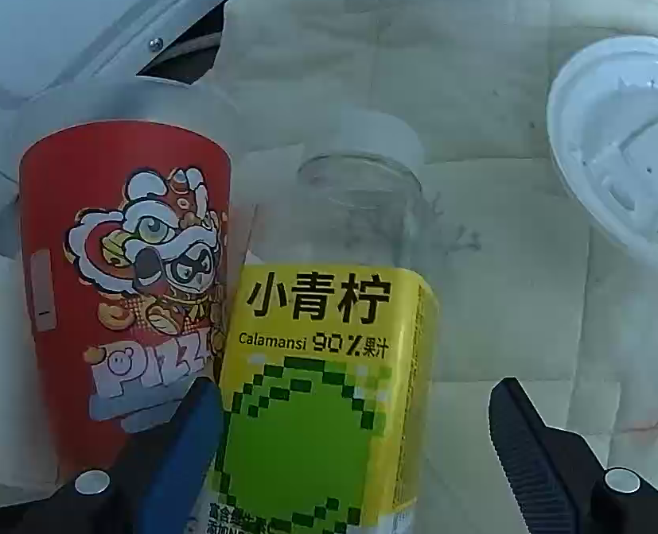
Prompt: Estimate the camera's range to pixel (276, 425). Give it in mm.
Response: approx. 115 mm

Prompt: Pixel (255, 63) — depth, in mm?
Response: approx. 206 mm

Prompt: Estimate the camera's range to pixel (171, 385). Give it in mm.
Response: approx. 123 mm

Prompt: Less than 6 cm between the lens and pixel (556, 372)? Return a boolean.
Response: false

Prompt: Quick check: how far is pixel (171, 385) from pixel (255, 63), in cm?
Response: approx. 14.9 cm

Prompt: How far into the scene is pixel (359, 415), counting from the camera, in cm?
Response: approx. 11.0 cm

